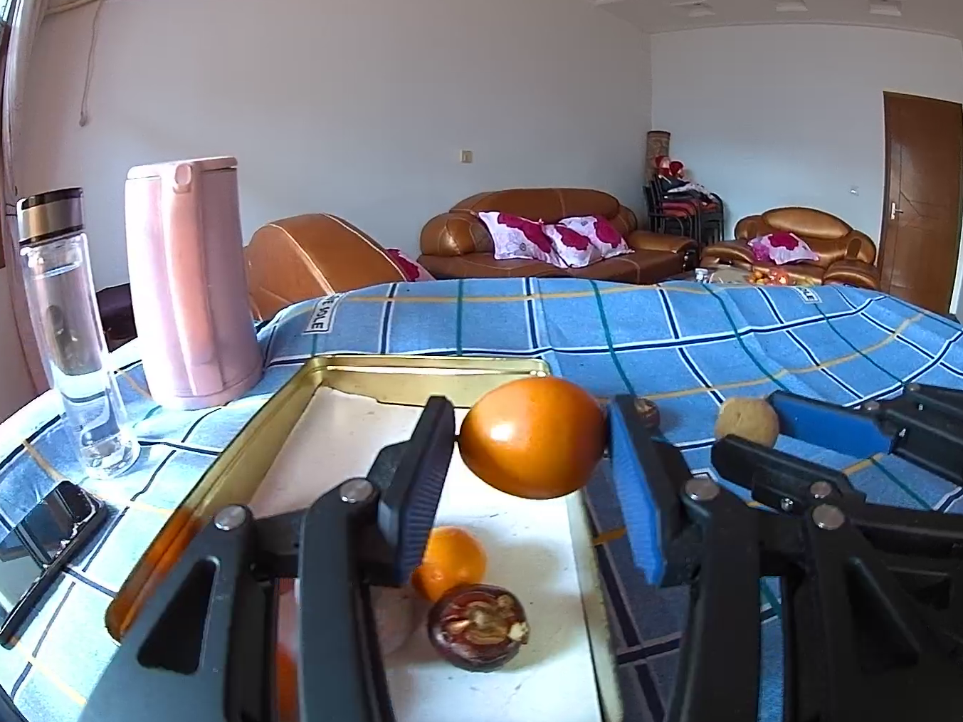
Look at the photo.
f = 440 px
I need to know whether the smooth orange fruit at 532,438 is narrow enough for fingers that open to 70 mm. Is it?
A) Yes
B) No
A
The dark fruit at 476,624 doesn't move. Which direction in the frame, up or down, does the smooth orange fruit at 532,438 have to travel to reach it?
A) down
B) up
A
